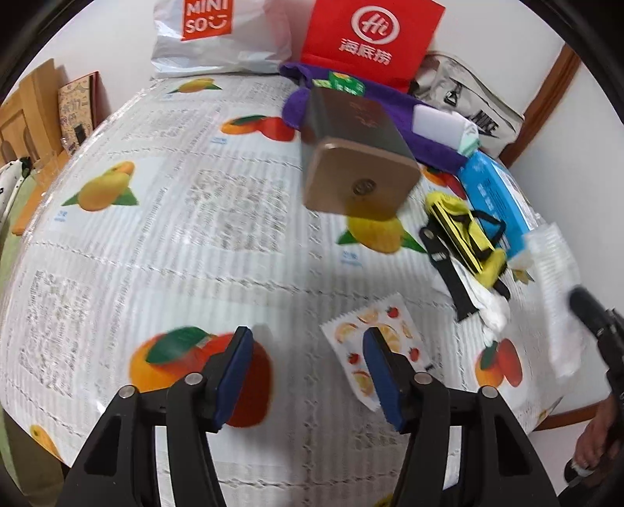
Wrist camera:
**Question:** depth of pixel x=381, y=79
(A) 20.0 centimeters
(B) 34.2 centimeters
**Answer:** B

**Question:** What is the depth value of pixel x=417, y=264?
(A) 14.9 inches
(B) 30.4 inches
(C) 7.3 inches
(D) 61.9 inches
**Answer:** C

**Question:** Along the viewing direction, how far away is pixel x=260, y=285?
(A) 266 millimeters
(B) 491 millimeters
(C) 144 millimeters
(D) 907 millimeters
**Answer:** C

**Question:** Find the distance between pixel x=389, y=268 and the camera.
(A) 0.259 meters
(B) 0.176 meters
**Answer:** B

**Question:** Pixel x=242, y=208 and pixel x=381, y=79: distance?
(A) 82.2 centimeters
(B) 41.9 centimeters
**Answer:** B

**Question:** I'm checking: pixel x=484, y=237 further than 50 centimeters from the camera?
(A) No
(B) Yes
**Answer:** A

